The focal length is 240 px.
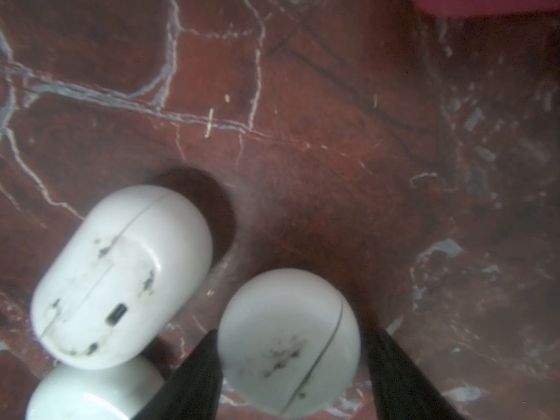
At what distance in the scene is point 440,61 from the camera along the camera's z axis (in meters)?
0.073

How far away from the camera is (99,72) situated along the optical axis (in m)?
0.084

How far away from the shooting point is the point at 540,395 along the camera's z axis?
0.309 ft

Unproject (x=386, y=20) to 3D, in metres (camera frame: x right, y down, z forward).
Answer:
(0.034, -0.056, 0.072)

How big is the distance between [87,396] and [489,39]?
0.176m

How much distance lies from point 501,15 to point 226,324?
0.127 metres

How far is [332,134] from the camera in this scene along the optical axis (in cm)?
8.1

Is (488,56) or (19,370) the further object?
(19,370)

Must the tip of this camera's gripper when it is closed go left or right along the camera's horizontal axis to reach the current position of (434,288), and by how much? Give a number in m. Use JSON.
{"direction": "right", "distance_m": 0.054}

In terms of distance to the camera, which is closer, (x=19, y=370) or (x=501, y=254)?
(x=501, y=254)

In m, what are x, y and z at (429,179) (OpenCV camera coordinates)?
(0.053, -0.010, 0.080)

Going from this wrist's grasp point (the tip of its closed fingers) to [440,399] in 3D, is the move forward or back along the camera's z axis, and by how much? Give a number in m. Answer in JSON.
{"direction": "back", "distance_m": 0.037}

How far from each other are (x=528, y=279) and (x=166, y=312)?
131 millimetres

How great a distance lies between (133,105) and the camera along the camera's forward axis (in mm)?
85

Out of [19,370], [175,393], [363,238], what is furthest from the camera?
[19,370]

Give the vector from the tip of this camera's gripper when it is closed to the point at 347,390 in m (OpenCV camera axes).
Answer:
(0.023, 0.024, 0.006)

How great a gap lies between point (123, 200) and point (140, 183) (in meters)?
0.021

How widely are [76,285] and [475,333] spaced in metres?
0.142

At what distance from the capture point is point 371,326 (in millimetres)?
95

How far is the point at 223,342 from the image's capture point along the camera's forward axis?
80 millimetres

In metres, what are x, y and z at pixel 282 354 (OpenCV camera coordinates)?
(0.001, 0.042, 0.075)

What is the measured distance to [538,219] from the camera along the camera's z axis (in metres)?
0.080

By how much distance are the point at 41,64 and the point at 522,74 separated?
0.527ft

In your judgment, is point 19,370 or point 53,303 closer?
point 53,303

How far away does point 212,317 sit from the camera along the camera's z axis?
100 millimetres

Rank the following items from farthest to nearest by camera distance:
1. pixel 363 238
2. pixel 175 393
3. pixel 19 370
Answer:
pixel 19 370 > pixel 363 238 > pixel 175 393

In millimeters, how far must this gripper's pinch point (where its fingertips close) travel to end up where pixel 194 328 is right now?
43
